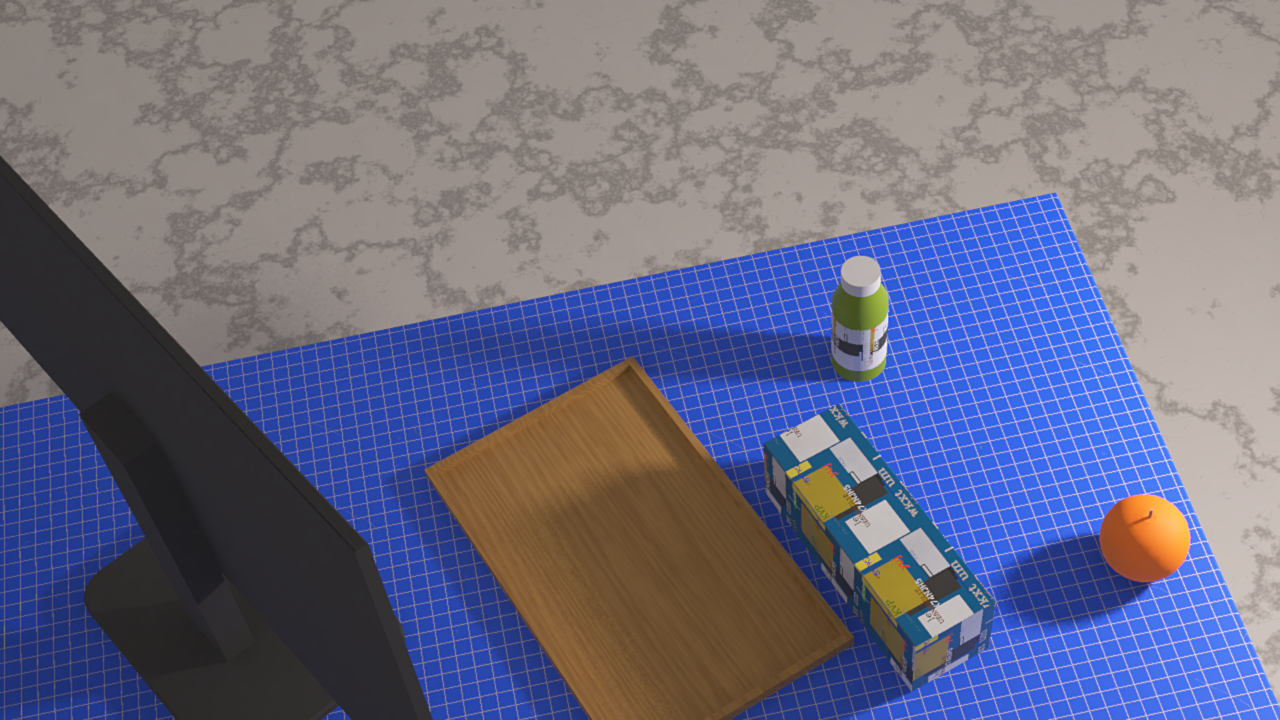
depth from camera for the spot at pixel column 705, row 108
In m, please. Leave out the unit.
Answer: 2.66
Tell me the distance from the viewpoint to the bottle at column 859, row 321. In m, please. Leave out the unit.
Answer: 1.51
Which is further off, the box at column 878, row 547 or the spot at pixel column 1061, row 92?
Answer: spot at pixel column 1061, row 92
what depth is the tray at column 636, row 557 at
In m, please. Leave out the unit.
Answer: 1.49
